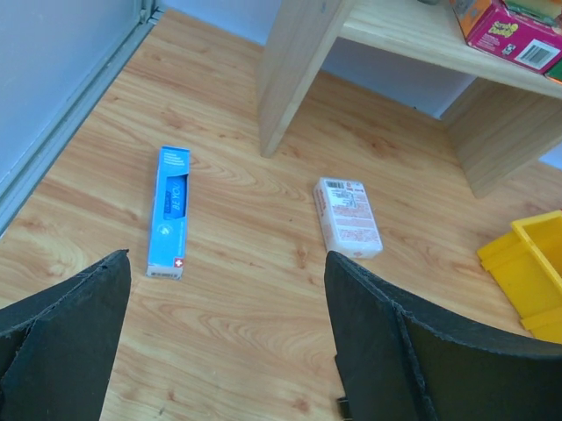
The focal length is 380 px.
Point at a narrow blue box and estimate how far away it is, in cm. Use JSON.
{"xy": [165, 263], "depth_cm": 38.5}
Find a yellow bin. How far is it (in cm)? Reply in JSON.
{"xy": [537, 260], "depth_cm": 47.6}
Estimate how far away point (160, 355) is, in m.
0.367
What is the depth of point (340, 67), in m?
0.716
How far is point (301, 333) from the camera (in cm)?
41.9
